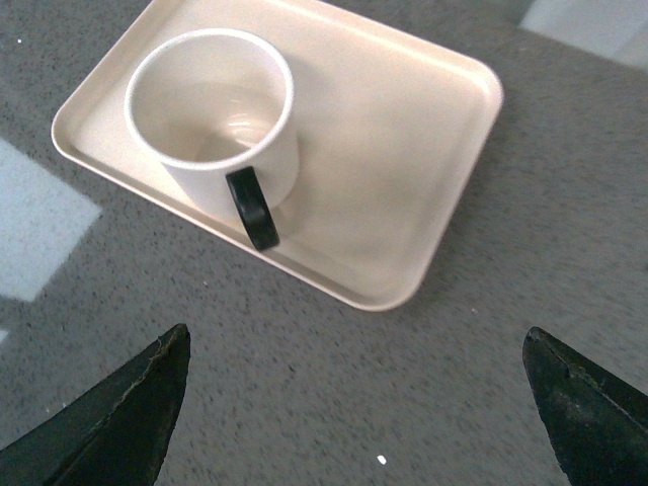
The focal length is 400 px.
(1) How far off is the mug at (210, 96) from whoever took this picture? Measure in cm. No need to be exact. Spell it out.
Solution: twenty-seven centimetres
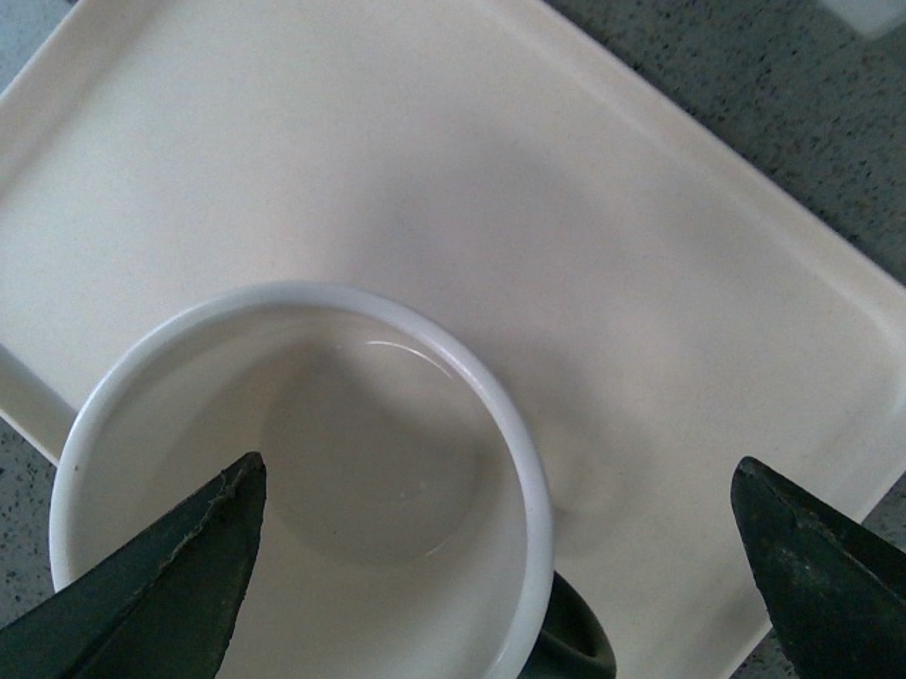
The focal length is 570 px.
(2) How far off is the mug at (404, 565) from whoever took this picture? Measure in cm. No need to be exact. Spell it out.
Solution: nineteen centimetres
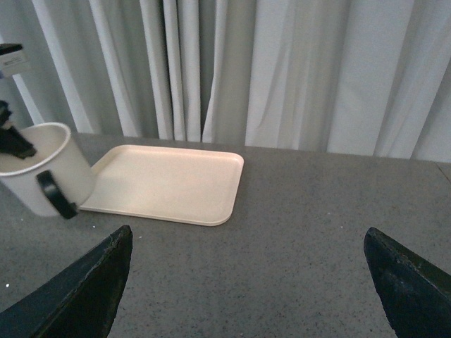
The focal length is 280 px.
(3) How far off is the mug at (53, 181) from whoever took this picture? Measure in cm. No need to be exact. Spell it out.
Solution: thirty-five centimetres
